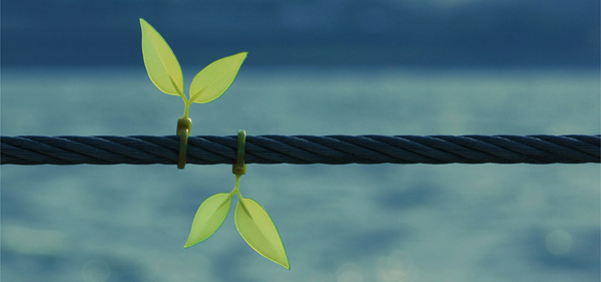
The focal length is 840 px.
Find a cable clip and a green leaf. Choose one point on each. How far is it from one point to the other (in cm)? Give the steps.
Cable clip: at (183, 138), depth ~ 29.9 cm
Green leaf: at (161, 62), depth ~ 31.1 cm
Offset in the image plane ~ 3.0 cm
Depth offset = 31.1 - 29.9 = 1.2 cm
Total distance = sqrt(offset in the image plane**2 + depth offset**2) = sqrt(3.0**2 + 1.2**2) = 3.2 cm
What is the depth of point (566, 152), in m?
0.307
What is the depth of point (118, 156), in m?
0.300
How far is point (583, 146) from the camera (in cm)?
30.8
